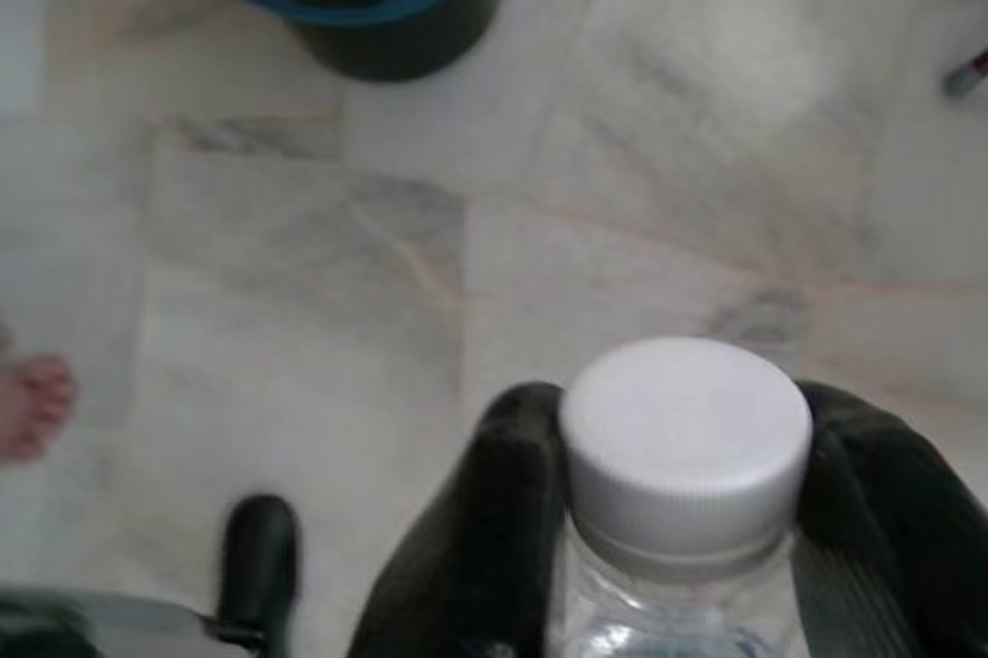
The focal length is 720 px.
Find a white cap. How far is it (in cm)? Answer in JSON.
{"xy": [688, 431], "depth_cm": 7.8}
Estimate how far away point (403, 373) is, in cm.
67.9
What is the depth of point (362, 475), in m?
0.67
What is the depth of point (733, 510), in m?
0.07
